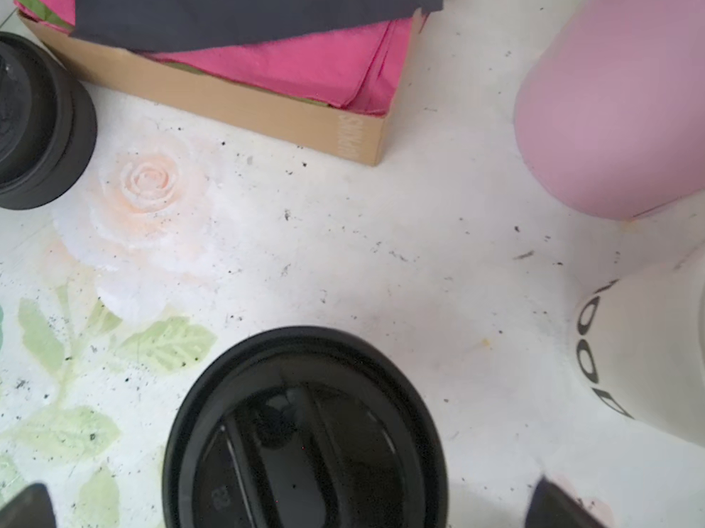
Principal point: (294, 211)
Prompt: Along the camera's axes (x right, y down, z forward), how many millimeters is the black lid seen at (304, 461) from the gripper's fingertips in x, in y, and in z? Make each value positive if it lies on that axis's positive side of the fingertips.
Response: 4, 11, 41

